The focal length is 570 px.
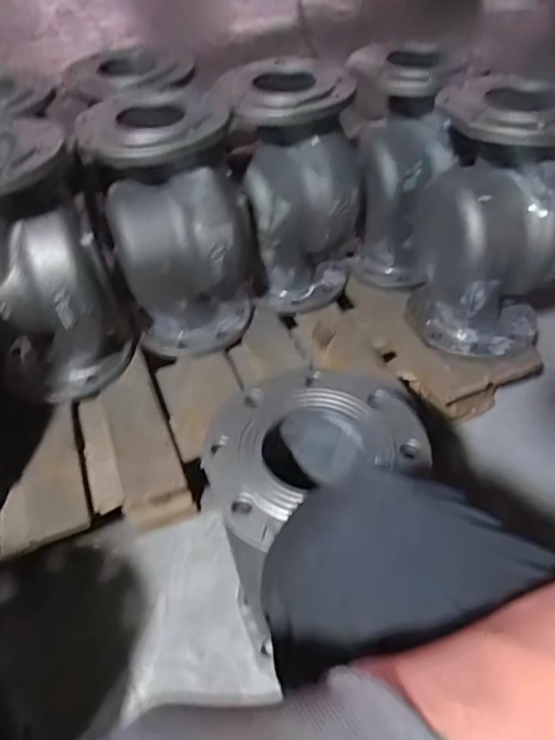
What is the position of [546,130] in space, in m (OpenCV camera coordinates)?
(0.318, -0.283, 0.668)

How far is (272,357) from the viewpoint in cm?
101.2

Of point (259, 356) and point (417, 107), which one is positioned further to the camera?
point (259, 356)

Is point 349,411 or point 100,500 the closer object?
point 349,411

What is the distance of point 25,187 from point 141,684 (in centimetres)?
64.7

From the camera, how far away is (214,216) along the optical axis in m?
0.83

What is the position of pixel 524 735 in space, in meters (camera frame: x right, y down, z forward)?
(0.089, 0.132, 0.205)

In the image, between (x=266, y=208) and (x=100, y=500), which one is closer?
(x=100, y=500)

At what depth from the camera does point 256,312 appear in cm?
105.7

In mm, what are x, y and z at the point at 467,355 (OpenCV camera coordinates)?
(312, -25, 930)

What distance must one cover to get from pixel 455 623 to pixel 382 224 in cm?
82.1

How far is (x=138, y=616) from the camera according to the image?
0.82 meters

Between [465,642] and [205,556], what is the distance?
2.245 ft

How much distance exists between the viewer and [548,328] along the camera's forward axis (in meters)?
1.27

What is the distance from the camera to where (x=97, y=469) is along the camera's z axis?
2.679ft

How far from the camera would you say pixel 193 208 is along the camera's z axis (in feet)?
2.65

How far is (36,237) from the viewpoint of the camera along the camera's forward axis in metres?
0.74

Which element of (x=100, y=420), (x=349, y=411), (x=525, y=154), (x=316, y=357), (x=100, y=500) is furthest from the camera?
(x=316, y=357)

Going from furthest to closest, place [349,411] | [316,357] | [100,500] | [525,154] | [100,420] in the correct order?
[316,357], [100,420], [100,500], [525,154], [349,411]

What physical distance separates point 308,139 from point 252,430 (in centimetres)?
50.9

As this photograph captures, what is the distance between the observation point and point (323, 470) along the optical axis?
24.01 inches

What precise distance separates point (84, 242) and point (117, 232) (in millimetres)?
64

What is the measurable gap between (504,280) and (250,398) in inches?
18.84
